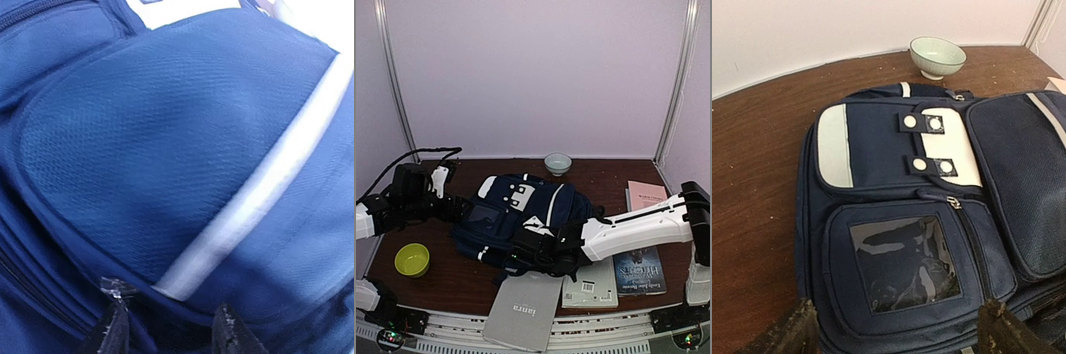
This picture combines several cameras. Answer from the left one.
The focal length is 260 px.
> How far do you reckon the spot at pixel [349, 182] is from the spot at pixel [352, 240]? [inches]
approx. 1 inch
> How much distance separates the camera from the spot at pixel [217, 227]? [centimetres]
approx. 9 centimetres
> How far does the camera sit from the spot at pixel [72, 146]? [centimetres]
approx. 9 centimetres
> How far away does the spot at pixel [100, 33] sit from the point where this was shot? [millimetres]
approx. 127 millimetres
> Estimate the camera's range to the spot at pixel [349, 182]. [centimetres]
approx. 9 centimetres
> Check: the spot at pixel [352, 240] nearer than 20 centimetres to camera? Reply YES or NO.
YES
